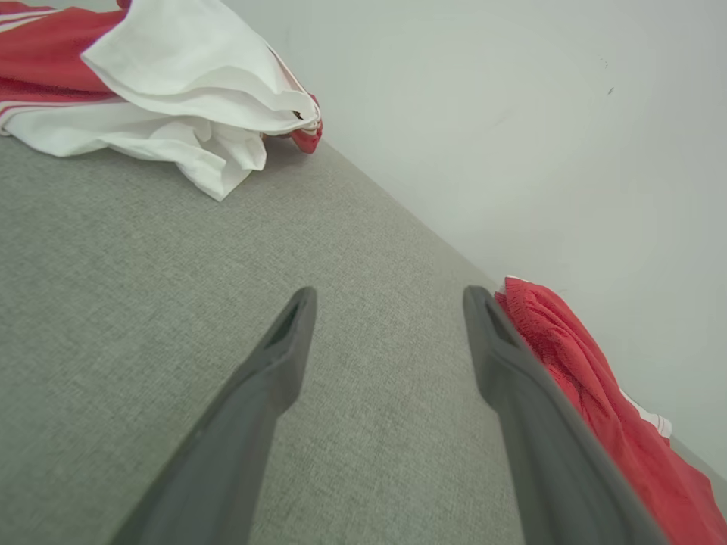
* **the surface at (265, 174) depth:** 292 millimetres
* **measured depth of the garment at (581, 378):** 257 millimetres
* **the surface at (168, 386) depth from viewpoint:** 159 millimetres
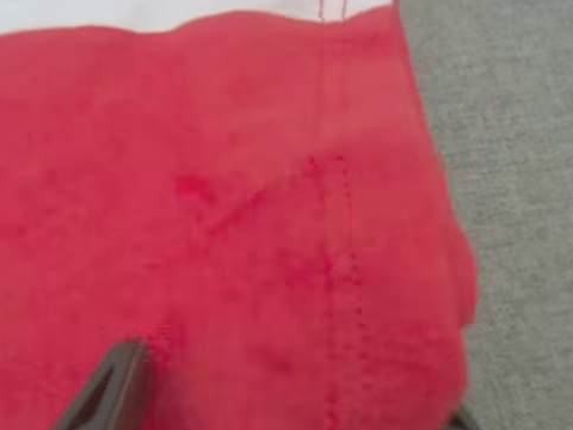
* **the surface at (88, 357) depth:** 117 millimetres
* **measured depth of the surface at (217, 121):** 145 millimetres
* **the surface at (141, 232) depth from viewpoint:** 133 millimetres
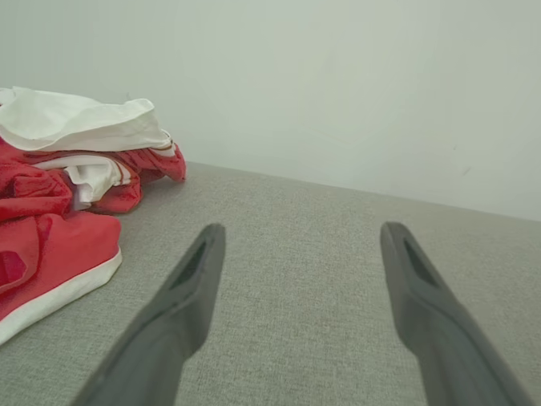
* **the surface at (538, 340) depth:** 273 millimetres
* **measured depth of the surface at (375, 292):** 301 millimetres
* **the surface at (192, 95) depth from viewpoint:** 664 millimetres
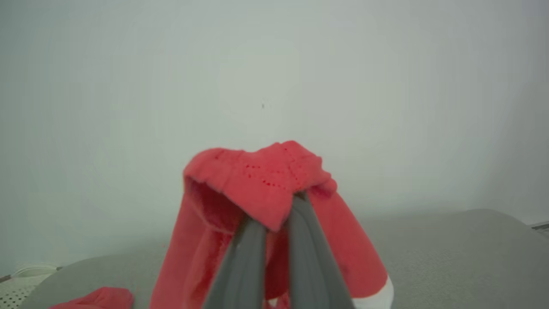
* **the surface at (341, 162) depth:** 556 millimetres
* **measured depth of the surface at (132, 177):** 478 millimetres
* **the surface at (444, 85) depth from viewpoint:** 517 millimetres
